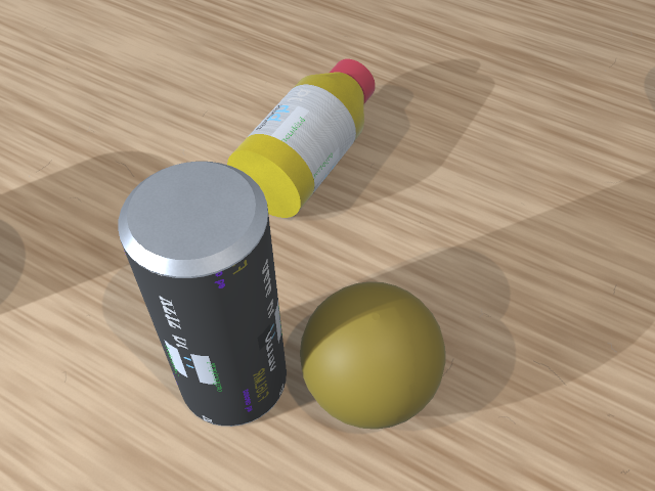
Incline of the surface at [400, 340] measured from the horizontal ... 23°
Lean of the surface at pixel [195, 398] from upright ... 0°
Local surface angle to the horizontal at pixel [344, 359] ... 38°
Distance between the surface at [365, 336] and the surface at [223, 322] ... 64mm
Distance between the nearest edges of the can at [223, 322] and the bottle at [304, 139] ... 74mm
